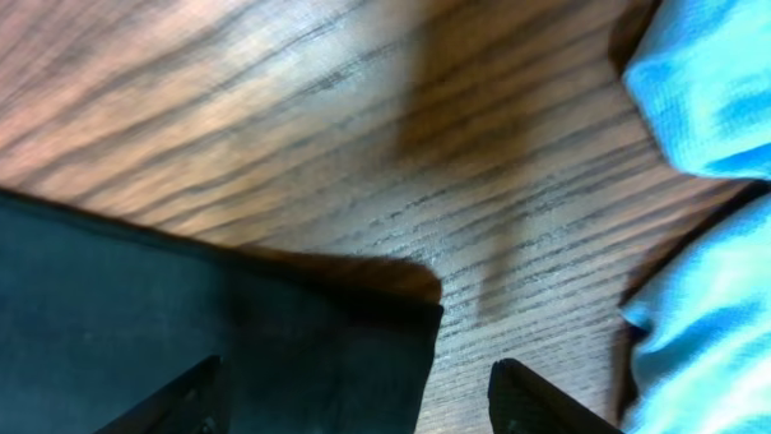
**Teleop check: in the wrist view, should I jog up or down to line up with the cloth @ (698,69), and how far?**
67mm up.

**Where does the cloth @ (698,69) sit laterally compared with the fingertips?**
58mm to the right.

